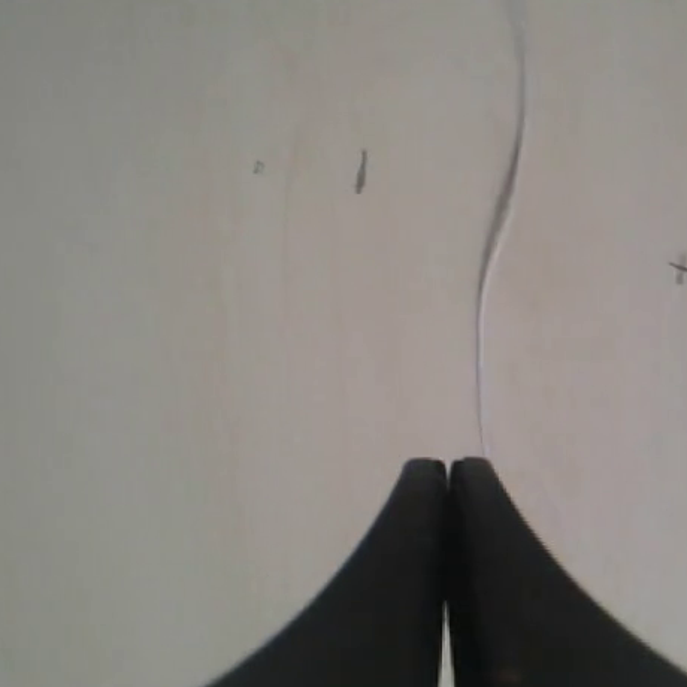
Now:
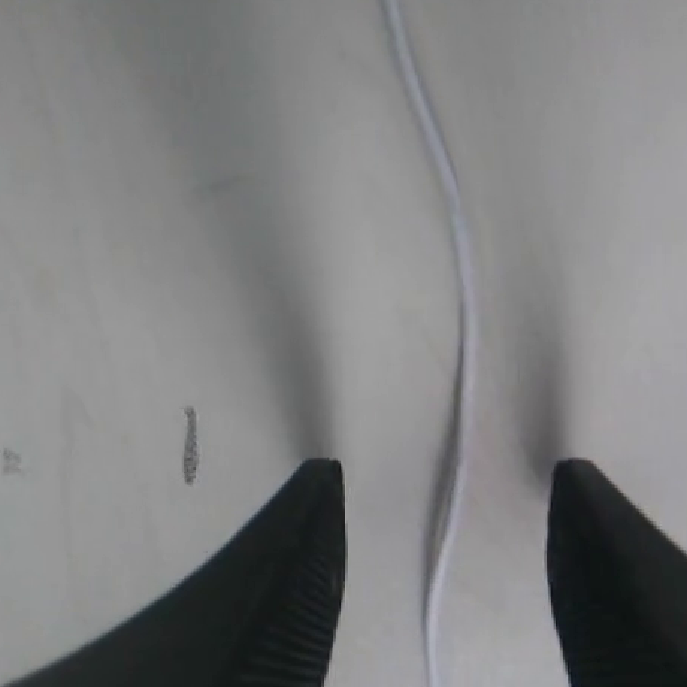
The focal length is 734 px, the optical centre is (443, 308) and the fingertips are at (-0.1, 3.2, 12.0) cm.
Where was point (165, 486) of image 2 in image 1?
[343, 193]
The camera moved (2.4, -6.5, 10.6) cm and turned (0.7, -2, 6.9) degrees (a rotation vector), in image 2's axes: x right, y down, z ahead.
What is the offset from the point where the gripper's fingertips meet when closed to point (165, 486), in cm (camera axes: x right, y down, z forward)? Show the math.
Same point in image 1: (343, 193)
Lens distortion: small
With the camera's turn undone = (343, 193) rotated by (-0.7, 2, -6.9) degrees = (357, 214)
Shift in y = 214 − 486 = -272 px
Pixels from centre = 214 − 308 = -94 px
Depth = (focal length × move down − pixels from centre × move ahead) / shift = (734 × (-6.5) − (-94) × 10.6) / (-272) = (-4771 − (-996.4)) / (-272) = -3774.6 / (-272) = 13.9 cm
Right of the camera = (x − centre x) × depth / focal length = (165 − 443) × 13.9 / 734 = -5.3 cm
Down from the camera = (y − centre y) × depth / focal length = (486 − 308) × 13.9 / 734 = 3.4 cm
Offset = (right, down, depth) − fingertips = (-5.3, 3.4, 13.9) − (-0.1, 3.2, 12.0) = (-5.2, 0.2, 1.9) cm
Would the fingertips close on that exact spot? no
